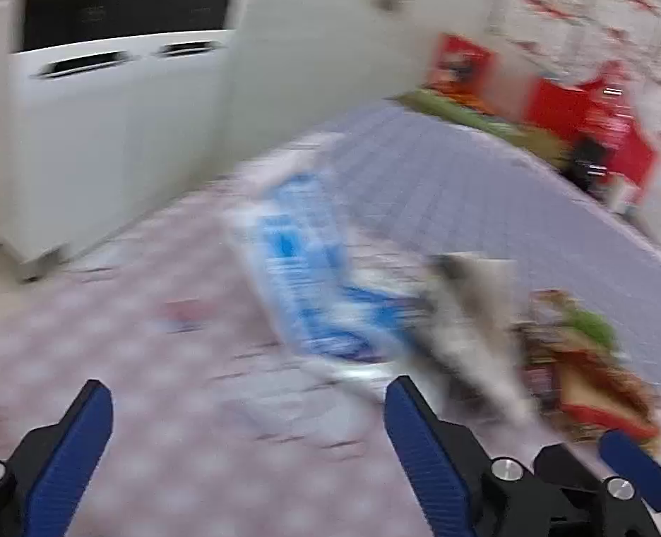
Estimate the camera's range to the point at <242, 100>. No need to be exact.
154 centimeters
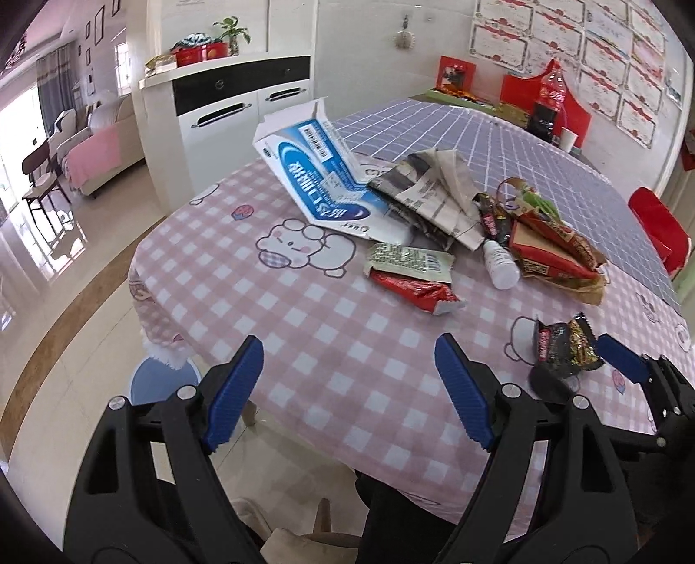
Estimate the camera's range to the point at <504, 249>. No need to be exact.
20 centimeters
